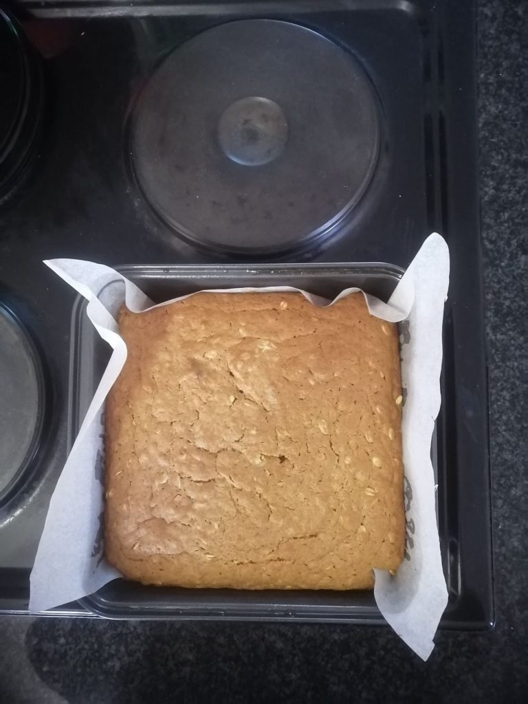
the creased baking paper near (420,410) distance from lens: 60 cm
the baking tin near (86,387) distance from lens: 61 cm
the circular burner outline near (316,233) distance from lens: 65 cm
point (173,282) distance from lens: 62 cm
